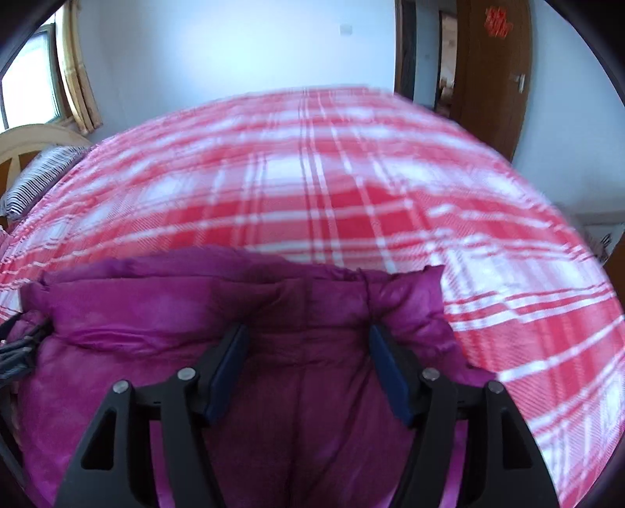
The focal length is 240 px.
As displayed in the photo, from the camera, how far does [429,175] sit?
0.850ft

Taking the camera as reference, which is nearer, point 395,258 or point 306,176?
point 395,258

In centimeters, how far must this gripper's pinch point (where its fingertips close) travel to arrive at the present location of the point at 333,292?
2.8

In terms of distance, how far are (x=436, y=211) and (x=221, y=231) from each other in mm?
212

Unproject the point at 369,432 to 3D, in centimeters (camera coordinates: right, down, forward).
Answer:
(3.2, 8.0, 9.4)

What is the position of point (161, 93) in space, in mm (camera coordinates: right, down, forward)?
(-1153, -1421, 1300)

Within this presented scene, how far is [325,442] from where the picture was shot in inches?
3.66

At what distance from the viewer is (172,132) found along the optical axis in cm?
54.3

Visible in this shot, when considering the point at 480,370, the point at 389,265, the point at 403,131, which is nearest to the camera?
the point at 480,370

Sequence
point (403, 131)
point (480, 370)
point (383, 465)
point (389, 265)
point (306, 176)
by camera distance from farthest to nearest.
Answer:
1. point (403, 131)
2. point (306, 176)
3. point (389, 265)
4. point (480, 370)
5. point (383, 465)

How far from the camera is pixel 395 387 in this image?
7.5 cm

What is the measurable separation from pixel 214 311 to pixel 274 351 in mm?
42

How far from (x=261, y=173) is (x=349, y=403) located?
0.870ft

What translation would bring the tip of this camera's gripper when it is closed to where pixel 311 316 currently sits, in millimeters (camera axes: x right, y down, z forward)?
(3, -10, 2)

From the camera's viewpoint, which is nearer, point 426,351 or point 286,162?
point 426,351

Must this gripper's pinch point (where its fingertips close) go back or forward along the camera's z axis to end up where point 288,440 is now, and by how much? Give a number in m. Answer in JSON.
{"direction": "back", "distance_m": 0.034}

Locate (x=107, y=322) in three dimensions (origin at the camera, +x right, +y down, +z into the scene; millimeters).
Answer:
(-138, 38, 124)

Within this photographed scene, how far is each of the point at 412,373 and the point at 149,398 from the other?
0.095 meters

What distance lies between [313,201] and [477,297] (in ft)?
0.572

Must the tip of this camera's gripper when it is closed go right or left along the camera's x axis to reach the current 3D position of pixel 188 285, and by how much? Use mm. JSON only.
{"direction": "left", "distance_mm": 72}

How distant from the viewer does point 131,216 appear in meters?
0.253

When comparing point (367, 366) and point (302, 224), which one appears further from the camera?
point (302, 224)

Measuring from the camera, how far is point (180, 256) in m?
0.163

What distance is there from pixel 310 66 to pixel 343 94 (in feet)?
4.048

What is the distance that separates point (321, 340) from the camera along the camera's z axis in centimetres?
12.6

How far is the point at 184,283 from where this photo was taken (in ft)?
0.449

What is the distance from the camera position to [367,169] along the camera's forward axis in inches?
10.63
